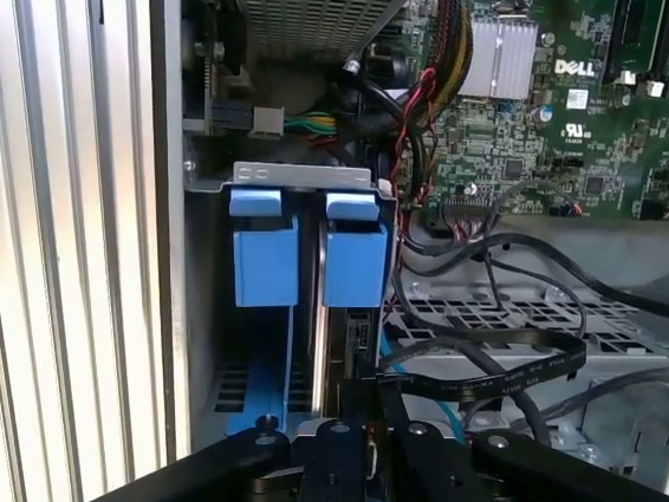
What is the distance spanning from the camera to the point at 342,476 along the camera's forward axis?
0.276 feet

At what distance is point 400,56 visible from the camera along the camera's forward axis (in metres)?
0.252

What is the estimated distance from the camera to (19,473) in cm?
32.2

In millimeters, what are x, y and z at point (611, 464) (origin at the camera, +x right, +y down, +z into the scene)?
(138, 107, 230)

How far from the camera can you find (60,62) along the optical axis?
26.9 centimetres

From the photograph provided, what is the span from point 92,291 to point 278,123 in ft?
0.615

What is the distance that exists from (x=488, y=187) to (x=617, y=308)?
0.119 meters

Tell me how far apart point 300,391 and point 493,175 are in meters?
0.186

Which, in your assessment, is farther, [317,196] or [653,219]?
[653,219]

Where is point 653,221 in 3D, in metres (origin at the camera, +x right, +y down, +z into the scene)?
(0.228, -0.021, 0.334)

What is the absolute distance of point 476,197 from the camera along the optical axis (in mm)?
304

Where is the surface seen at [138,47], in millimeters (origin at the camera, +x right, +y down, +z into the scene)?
(-115, -120, 275)

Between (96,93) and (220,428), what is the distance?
0.681 feet

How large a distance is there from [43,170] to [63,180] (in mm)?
12

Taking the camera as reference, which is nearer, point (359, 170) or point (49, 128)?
point (359, 170)

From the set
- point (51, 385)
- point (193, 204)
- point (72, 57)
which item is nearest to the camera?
point (193, 204)

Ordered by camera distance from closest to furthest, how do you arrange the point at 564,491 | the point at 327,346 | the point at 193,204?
the point at 564,491 → the point at 193,204 → the point at 327,346

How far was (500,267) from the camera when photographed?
0.328 metres

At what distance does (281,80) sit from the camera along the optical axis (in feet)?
0.886

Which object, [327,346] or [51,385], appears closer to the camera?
[327,346]

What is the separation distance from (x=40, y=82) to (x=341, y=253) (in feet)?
0.751

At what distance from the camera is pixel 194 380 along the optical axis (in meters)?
0.165

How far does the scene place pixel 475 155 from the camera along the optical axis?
0.297 metres
